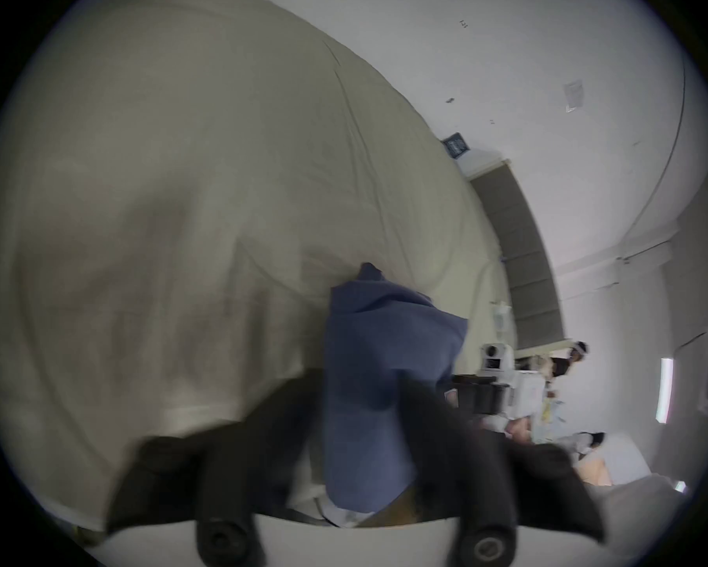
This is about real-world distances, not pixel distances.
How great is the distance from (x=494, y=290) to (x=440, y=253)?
59.3 centimetres

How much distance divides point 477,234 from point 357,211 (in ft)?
2.33

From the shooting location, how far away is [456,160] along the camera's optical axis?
3.875 feet

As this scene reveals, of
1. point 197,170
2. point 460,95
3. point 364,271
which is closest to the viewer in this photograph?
point 197,170

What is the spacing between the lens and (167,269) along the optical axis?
9.2cm

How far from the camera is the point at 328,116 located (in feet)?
0.78

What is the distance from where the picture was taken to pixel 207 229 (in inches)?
4.49

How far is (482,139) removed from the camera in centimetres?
100.7

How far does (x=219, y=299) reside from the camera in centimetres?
11.2

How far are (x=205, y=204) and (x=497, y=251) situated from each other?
48.37 inches

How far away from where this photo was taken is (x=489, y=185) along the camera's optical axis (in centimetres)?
113.9

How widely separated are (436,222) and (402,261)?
20.5 centimetres

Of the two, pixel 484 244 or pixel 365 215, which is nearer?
pixel 365 215

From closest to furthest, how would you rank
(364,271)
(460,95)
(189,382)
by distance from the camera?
(189,382)
(364,271)
(460,95)

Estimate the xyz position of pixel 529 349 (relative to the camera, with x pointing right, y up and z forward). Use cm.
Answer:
(86.9, -33.6, 84.7)

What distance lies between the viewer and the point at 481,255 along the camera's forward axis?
714 millimetres

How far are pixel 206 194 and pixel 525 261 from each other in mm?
1295

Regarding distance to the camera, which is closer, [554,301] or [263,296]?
[263,296]

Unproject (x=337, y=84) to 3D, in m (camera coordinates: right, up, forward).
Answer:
(-0.032, 0.357, 0.295)

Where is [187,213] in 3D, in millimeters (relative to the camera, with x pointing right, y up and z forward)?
(-101, 41, 105)

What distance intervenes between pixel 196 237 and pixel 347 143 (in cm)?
22.8

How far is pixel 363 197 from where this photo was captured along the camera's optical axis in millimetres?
244

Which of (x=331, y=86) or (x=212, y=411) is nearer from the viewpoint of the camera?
(x=212, y=411)
